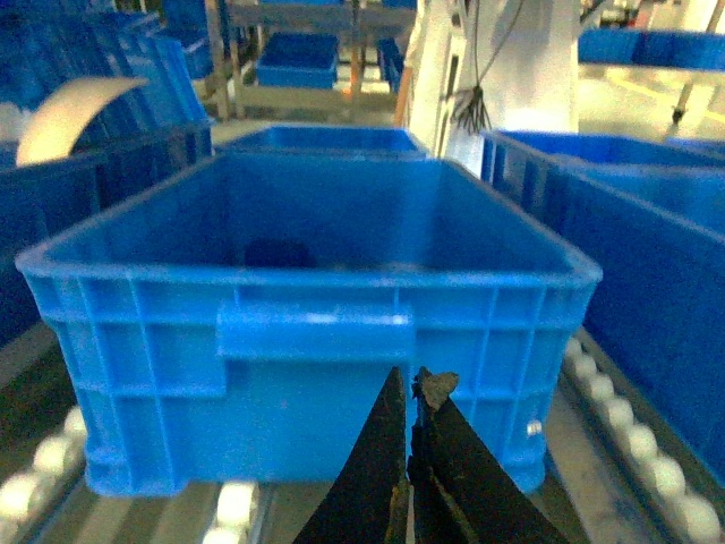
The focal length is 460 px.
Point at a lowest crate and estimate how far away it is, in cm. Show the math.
Location: (232, 312)
Edge pixels: (52, 325), (581, 320)
Apparent span = √((581 - 52)² + (325 - 320)²) = 529 px
True span ≈ 29.3 cm
Distance from the camera = focal length × true span / apparent span = 460 × 29.3 / 529 = 25.5 cm
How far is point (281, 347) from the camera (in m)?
0.24
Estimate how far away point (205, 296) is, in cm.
23.8
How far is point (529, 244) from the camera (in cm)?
33.8
